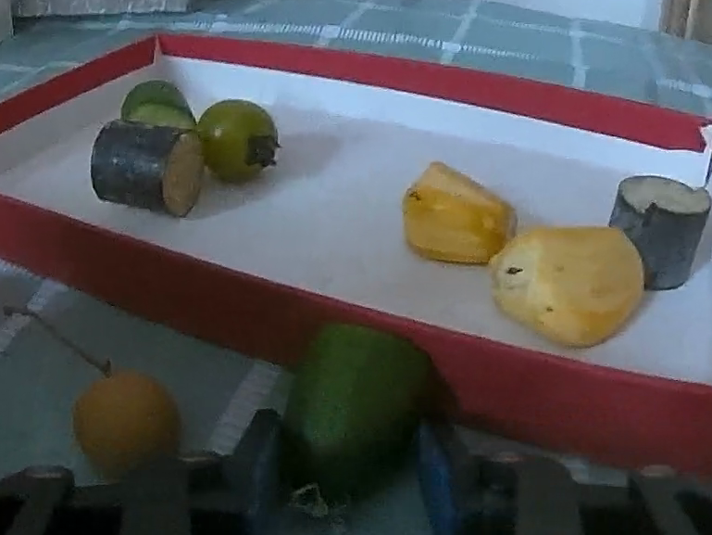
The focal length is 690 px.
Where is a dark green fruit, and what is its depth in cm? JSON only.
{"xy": [359, 395], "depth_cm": 15.5}
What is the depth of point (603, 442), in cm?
16.2
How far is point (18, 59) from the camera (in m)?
0.460
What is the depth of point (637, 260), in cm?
21.6
